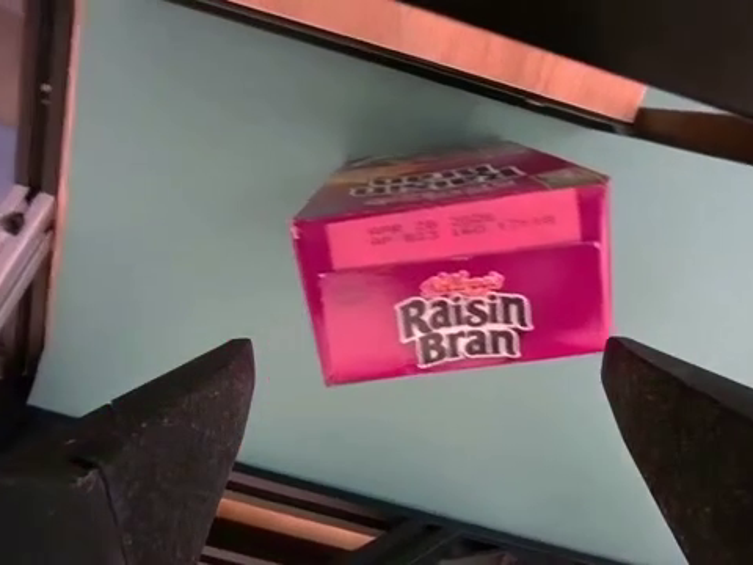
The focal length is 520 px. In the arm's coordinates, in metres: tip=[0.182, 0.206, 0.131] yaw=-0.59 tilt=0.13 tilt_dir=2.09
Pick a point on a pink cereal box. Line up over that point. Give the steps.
Pink cereal box: at (454, 283)
Where the gripper would land: (445, 343)
Gap right in the picture ≈ 0.002 m
Gap up in the picture ≈ 0.015 m
Picture right, in the arm's axes = (cos(yaw), sin(yaw)) = (cos(-0.59), sin(-0.59)) = (0.831, -0.556)
Picture up, in the arm's axes = (-sin(yaw), cos(yaw)) = (0.556, 0.831)
Move = gap right * picture right + gap up * picture up = 0.002 * (0.831, -0.556) + 0.015 * (0.556, 0.831) = (0.010, 0.011) m
Goal = tip + move = (0.182, 0.206) + (0.010, 0.011) = (0.192, 0.217) m
Length of the move = sqrt(0.010^2 + 0.011^2) = 0.015 m
Lined up already (within 0.02 m)? 0.015 < 0.02, so yes
